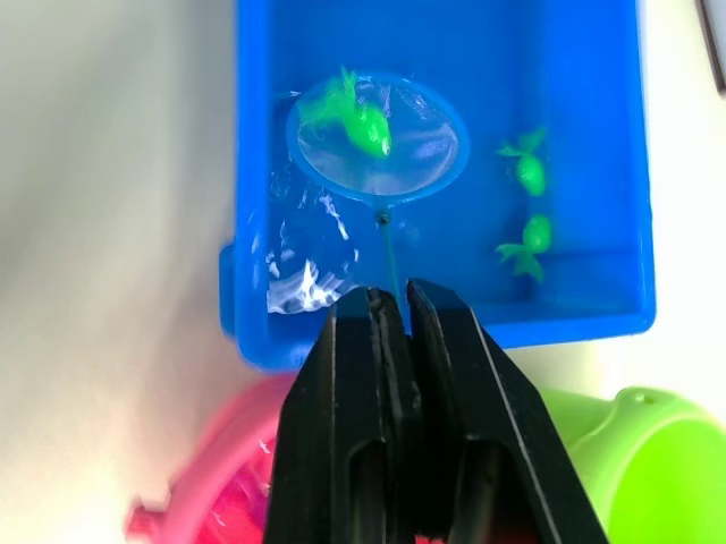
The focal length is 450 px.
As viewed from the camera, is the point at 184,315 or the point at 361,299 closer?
the point at 361,299

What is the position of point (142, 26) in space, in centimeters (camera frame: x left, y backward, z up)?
(10.2, -20.1, 11.2)

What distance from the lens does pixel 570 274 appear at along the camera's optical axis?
0.239 meters

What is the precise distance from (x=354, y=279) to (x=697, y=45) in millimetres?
354

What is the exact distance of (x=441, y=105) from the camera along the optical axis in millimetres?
207

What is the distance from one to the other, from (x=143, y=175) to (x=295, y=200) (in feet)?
0.227

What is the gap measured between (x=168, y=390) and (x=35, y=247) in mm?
81

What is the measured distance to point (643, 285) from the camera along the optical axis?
0.208 meters

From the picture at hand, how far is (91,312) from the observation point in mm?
187

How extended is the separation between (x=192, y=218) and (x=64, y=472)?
0.118 m

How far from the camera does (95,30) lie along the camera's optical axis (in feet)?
0.640

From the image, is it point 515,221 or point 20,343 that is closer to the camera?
point 20,343

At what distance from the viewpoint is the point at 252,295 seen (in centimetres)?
14.9

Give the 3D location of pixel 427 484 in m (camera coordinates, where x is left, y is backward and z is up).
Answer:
(-0.009, -0.062, -0.030)

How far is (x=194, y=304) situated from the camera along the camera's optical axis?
7.84 inches

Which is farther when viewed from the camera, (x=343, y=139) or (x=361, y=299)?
(x=343, y=139)

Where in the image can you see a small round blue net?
(422, 156)

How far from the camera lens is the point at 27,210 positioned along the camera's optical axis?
18.2 cm
